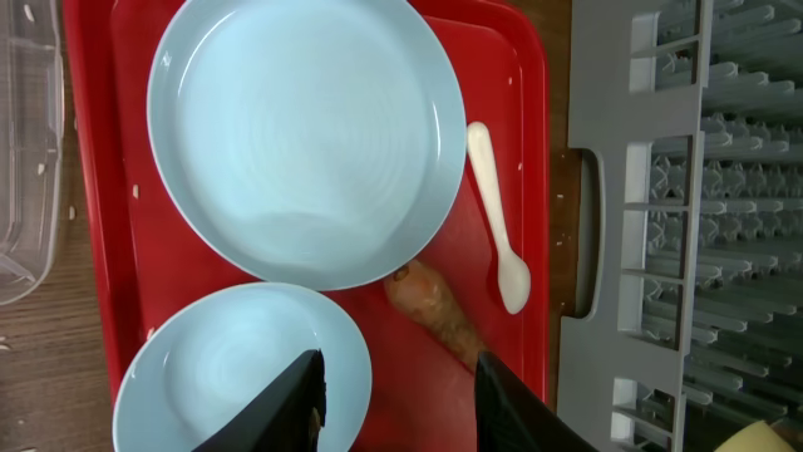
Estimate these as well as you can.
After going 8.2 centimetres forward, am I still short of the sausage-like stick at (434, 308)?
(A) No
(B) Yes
B
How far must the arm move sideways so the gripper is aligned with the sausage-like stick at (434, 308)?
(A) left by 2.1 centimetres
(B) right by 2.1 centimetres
B
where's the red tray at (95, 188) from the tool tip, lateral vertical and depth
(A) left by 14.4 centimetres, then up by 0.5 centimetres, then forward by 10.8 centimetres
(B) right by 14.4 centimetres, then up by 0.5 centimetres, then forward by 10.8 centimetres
A
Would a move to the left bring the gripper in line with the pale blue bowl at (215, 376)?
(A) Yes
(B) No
A
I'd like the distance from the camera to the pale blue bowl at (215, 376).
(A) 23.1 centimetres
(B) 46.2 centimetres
A
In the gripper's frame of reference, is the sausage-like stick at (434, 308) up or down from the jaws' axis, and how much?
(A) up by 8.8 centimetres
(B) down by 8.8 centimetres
B
